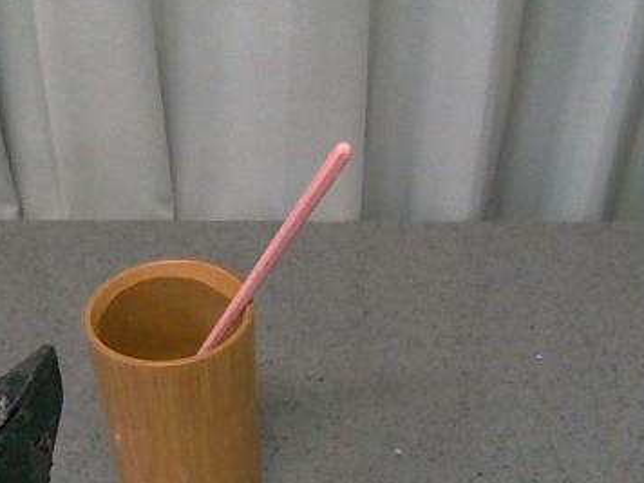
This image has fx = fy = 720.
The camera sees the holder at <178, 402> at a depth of 0.327 m.
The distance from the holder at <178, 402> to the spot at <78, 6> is 0.336 m.
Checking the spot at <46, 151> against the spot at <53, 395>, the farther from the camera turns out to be the spot at <46, 151>.
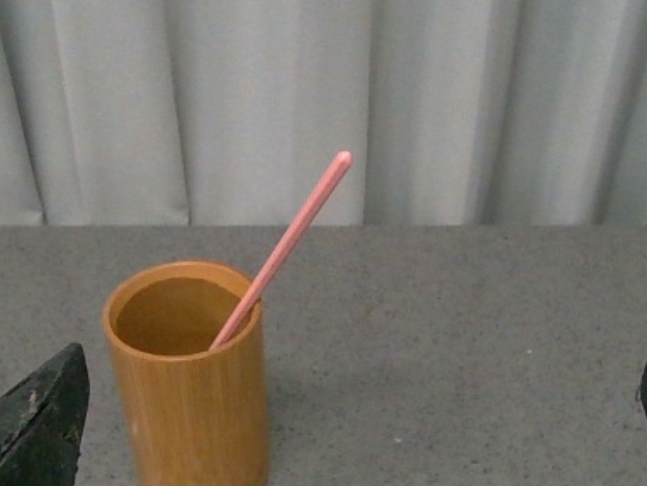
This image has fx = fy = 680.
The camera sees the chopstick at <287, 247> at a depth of 0.332 m.
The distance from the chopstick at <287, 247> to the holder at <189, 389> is 0.084 m.
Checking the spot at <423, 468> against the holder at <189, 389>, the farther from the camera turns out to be the spot at <423, 468>.
